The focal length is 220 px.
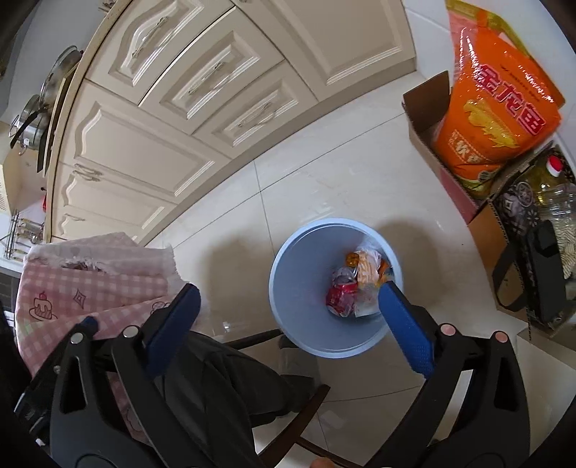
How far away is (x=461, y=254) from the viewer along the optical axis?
458mm

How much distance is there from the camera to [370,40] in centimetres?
47.3

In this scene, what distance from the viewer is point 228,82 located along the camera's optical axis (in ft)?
1.763

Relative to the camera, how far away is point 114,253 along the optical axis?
1.056 ft

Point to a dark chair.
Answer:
(309, 411)

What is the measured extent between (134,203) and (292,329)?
3.168 feet

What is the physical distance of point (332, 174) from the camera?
0.714 m

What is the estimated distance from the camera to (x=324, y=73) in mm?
580

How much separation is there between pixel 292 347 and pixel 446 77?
882 millimetres

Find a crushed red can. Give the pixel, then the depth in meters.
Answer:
(340, 293), 0.531 meters

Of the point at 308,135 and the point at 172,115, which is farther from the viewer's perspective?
the point at 308,135

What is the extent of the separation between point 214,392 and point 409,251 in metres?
0.553

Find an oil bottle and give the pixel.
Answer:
(554,180)

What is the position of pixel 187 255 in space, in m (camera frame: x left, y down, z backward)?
(0.519, 0.165, -1.032)

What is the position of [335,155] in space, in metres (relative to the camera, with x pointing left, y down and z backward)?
(-0.155, -0.228, -0.724)

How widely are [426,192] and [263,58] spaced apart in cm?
59.3

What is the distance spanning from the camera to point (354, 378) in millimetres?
518

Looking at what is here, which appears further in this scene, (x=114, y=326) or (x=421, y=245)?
(x=421, y=245)

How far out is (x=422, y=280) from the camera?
50.3 cm

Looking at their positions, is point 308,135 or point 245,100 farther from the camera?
point 308,135
